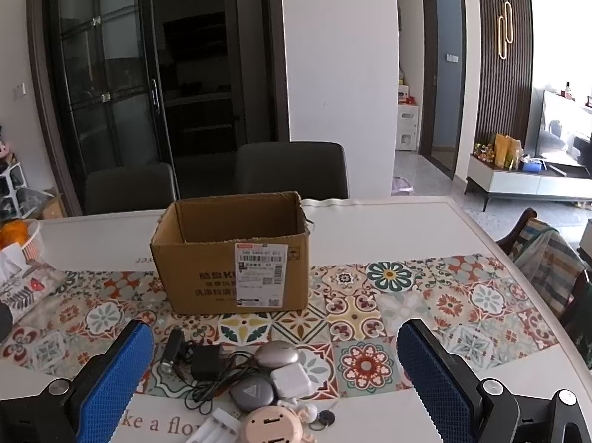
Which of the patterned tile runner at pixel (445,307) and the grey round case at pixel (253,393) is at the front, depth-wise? Closer: the grey round case
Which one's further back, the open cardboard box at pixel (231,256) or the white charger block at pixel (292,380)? The open cardboard box is more distant.
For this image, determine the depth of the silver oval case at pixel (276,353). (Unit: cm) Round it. About 41 cm from the camera.
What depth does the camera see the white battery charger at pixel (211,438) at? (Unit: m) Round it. It's 0.32 m away.
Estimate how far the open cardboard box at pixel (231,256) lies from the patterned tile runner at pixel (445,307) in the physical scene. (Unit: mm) I'd say 383 mm.
